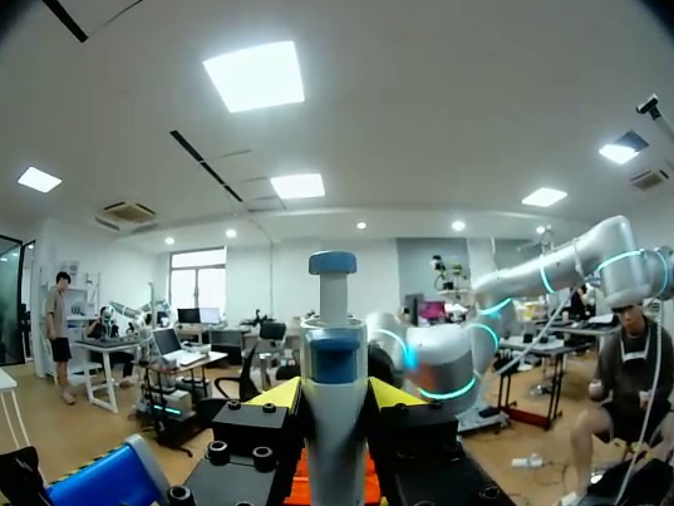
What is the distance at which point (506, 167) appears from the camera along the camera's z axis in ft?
8.67

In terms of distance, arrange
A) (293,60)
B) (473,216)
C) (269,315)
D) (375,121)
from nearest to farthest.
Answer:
(293,60)
(375,121)
(473,216)
(269,315)

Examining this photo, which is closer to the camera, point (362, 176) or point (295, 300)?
point (362, 176)

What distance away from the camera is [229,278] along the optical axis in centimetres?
525.5

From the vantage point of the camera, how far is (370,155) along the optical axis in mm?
2652

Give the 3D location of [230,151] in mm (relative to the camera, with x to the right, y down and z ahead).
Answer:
(-1029, -1017, 2333)

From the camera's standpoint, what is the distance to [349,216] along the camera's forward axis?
429.8cm

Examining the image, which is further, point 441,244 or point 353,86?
point 441,244

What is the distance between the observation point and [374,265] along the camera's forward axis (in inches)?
214.83

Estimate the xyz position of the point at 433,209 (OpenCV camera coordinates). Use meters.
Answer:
(1.511, -0.711, 3.969)

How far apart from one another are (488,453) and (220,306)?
530.8 cm

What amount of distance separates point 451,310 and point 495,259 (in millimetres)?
1833

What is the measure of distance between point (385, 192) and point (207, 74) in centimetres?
275.6

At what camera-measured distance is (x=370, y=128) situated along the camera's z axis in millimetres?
2202

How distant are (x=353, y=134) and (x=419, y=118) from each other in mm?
626

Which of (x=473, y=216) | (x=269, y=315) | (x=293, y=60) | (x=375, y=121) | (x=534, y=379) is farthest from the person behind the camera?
(x=269, y=315)

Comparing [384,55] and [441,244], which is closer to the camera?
[384,55]

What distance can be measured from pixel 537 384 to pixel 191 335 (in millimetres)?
6108

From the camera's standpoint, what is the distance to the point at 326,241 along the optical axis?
548.5cm

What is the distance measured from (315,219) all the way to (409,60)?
3119 mm

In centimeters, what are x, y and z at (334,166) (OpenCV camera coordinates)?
(-2.5, -96.4, 285.5)

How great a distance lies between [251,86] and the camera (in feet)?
4.86

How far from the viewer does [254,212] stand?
3944 mm
